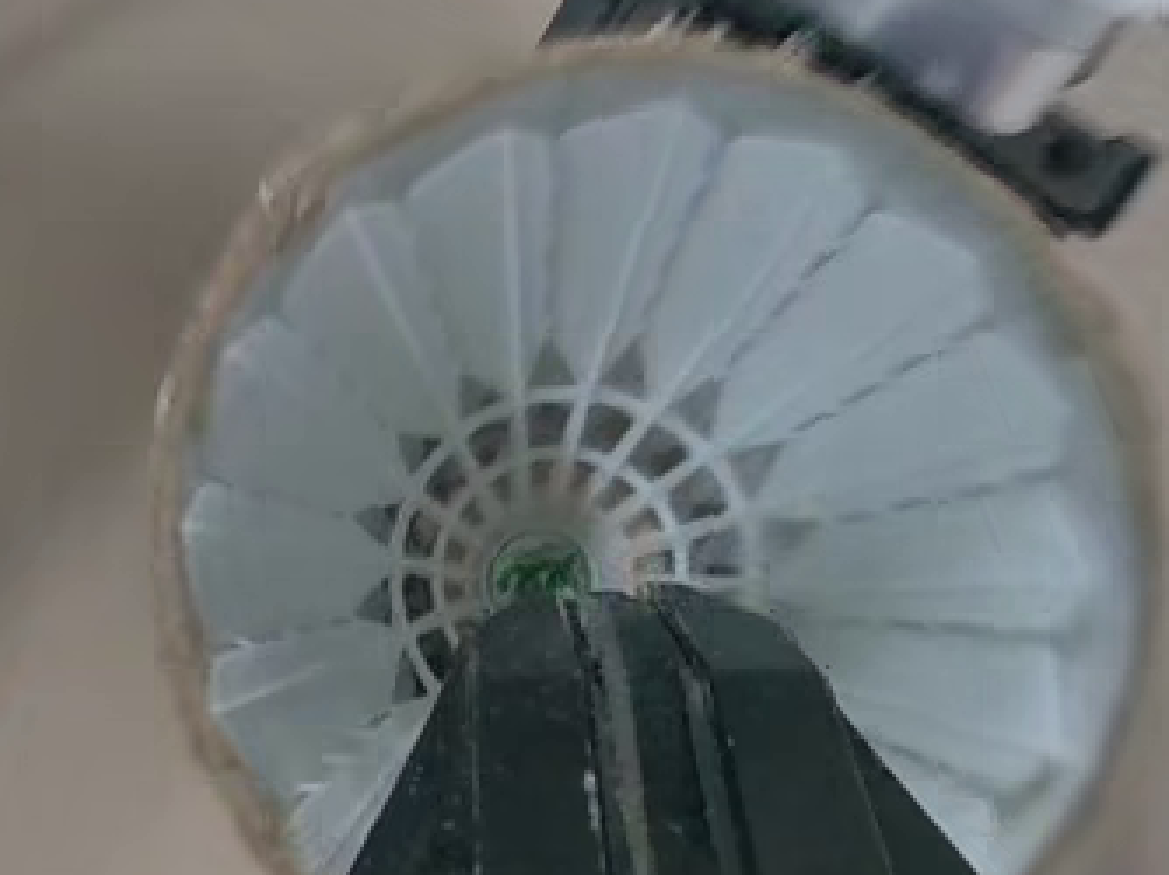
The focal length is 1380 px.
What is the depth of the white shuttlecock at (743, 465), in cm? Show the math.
Real size ~ 7.6 cm
Endpoints: (151, 477), (1145, 457)
Size in the image = sqrt((1145 - 151)**2 + (477 - 457)**2) = 994 px
Distance from the camera = focal length * real size / size in the image = 1380 * 7.6 / 994 = 10.6 cm
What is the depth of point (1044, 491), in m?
0.11
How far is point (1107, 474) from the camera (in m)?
0.10
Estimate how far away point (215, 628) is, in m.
0.11
